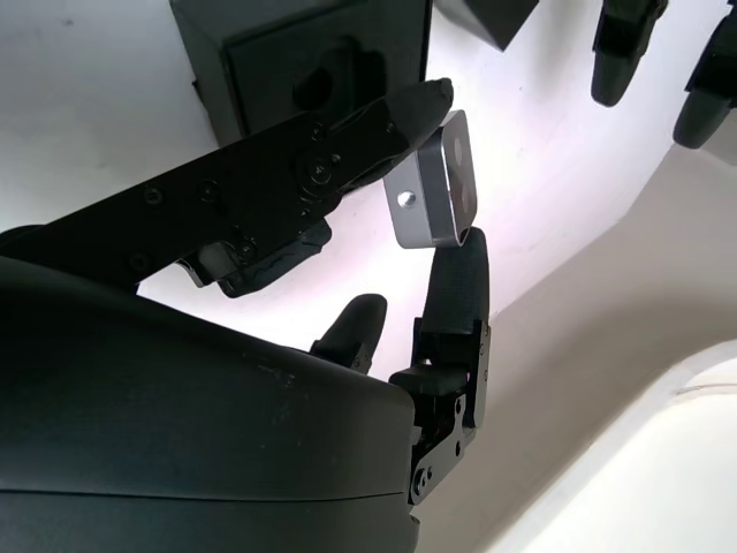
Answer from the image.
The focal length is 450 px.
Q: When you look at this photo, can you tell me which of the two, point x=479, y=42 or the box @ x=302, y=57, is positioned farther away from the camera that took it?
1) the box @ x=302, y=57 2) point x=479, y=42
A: 2
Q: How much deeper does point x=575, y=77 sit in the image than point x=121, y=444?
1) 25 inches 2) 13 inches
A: 2
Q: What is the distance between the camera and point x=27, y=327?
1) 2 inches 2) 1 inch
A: 1
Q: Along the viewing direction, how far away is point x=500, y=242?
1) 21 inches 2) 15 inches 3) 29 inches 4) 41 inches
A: 1
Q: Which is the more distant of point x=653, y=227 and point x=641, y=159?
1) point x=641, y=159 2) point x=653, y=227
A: 2
